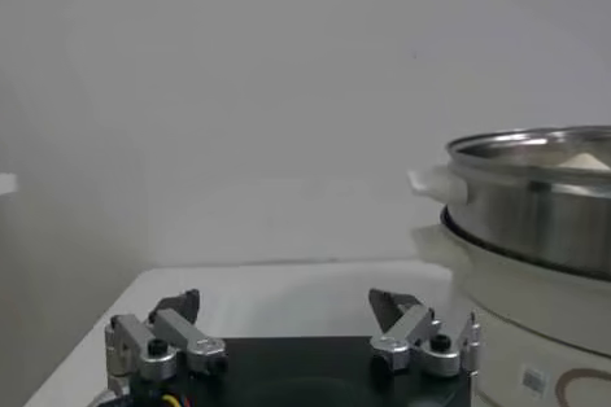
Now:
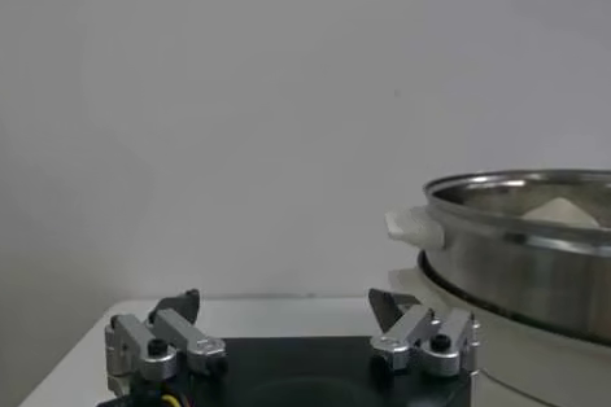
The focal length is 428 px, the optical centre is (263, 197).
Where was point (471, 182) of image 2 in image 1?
[494, 141]
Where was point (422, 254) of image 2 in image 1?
[445, 211]
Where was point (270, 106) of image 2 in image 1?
[289, 74]
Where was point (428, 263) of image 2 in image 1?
[451, 219]
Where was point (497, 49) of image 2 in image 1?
[519, 8]
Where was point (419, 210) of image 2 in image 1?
[442, 168]
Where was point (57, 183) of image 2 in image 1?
[83, 156]
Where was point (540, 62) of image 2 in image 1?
[564, 20]
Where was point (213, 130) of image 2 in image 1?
[233, 99]
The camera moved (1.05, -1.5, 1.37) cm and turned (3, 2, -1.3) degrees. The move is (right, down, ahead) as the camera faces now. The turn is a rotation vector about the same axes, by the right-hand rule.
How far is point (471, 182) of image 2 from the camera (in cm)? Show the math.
Match in image 1: (494, 141)
Lens distortion: small
Corrected for the turn = (494, 141) rotated by (-3, -2, 1.3) degrees = (475, 169)
Disparity in y = 169 - 182 = -13 px
Pixels from centre = 169 - 197 = -28 px
Depth = (focal length * move down - pixels from centre * move ahead) / disparity = (428 * (-1.5) - (-28) * 1.37) / (-13) = (-642 - (-38.36)) / (-13) = -603.64 / (-13) = 46.4 cm
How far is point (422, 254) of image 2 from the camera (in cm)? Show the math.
Match in image 1: (445, 211)
Lens distortion: small
Corrected for the turn = (445, 211) rotated by (-3, -2, 1.3) degrees = (428, 237)
Disparity in y = 237 - 254 = -17 px
Pixels from centre = 237 - 197 = 40 px
Depth = (focal length * move down - pixels from centre * move ahead) / disparity = (428 * (-1.5) - 40 * 1.37) / (-17) = (-642 - 54.8) / (-17) = -696.8 / (-17) = 41.0 cm
